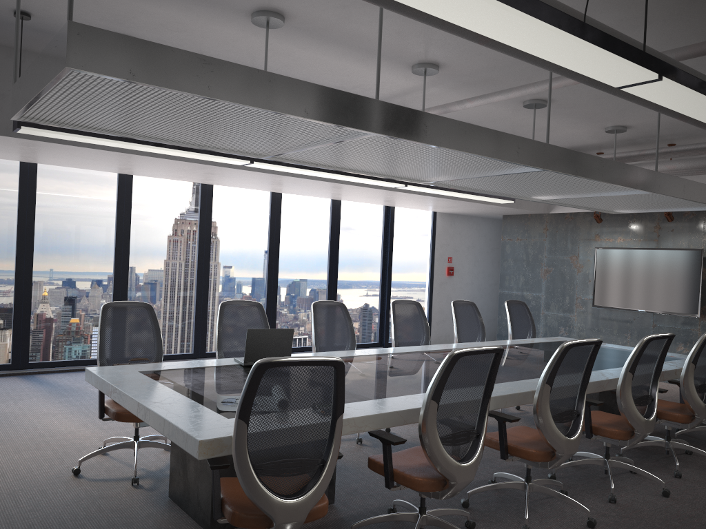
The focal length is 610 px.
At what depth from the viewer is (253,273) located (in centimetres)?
930

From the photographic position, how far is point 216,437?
8.87 ft

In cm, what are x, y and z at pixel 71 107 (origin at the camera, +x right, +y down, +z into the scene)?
(-152, -84, 329)

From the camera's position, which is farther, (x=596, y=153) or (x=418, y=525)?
(x=596, y=153)

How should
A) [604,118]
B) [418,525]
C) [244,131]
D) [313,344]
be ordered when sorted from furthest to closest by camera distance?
1. [604,118]
2. [313,344]
3. [244,131]
4. [418,525]

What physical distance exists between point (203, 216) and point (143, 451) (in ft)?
15.0

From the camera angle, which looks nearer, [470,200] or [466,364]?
[466,364]

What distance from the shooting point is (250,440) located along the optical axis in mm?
2607

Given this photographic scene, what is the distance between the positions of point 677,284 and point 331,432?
7628 millimetres

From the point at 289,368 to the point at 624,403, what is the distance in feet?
9.07

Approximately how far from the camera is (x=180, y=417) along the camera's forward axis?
9.86 ft

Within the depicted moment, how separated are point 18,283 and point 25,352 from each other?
845 mm

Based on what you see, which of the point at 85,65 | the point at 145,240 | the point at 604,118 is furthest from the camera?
the point at 145,240

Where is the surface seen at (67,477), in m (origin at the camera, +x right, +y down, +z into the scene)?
(-1.93, 1.45, 4.15)

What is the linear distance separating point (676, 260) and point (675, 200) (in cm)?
298

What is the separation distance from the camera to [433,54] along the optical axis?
17.1 ft

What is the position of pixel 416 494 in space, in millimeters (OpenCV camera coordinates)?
(427, 1557, 4141)

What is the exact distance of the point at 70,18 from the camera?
250 centimetres

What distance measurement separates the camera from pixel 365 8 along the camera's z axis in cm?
433

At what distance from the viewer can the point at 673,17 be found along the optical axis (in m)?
4.23

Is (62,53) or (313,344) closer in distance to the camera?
(62,53)

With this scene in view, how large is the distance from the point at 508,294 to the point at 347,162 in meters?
7.20

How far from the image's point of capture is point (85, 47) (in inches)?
99.7
